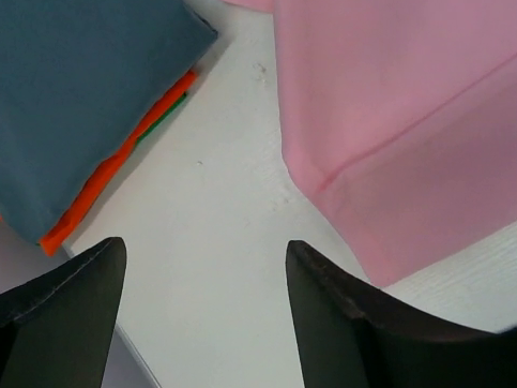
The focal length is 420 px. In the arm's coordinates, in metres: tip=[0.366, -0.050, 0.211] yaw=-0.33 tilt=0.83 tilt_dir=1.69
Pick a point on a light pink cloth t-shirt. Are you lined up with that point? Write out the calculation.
Light pink cloth t-shirt: pixel (423, 42)
Going straight down, the gripper lands at: (323, 185)
Offset right in the picture: about 0.063 m
Offset up in the picture: about 0.100 m
Picture right, in the arm's axes = (cos(yaw), sin(yaw)) = (cos(-0.33), sin(-0.33)) = (0.946, -0.324)
Picture up, in the arm's axes = (-sin(yaw), cos(yaw)) = (0.324, 0.946)
Move = offset right * picture right + offset up * picture up = 0.063 * (0.946, -0.324) + 0.100 * (0.324, 0.946) = (0.092, 0.074) m
Target = tip + move = (0.366, -0.050) + (0.092, 0.074) = (0.458, 0.024) m
Distance to move = sqrt(0.092^2 + 0.074^2) = 0.118 m
Lined up (within 0.02 m)? 0.118 >= 0.02, so no
